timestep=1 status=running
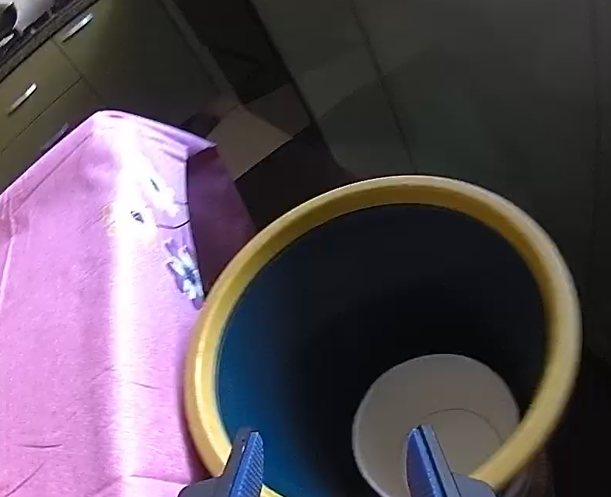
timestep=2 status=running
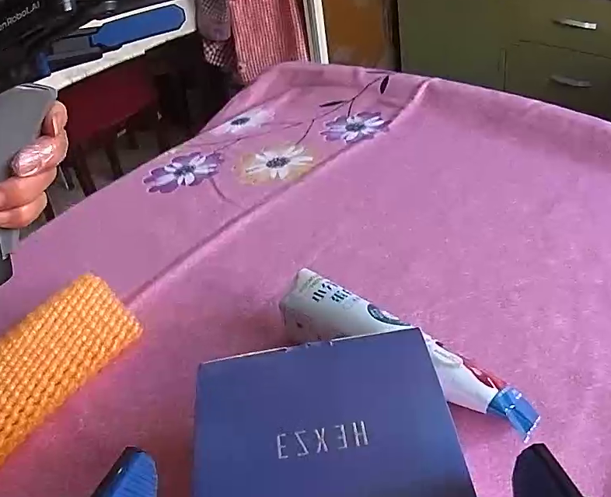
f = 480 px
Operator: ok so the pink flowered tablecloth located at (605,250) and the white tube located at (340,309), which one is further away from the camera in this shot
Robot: pink flowered tablecloth
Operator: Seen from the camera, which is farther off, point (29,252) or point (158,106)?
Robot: point (158,106)
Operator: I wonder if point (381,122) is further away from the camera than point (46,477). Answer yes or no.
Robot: yes
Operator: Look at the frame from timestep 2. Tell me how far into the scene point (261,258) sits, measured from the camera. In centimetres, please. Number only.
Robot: 29
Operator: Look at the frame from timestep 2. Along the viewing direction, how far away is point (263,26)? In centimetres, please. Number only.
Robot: 129
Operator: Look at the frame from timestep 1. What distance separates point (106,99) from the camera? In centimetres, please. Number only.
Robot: 170
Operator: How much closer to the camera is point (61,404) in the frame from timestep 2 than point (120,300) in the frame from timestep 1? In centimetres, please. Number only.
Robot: 7
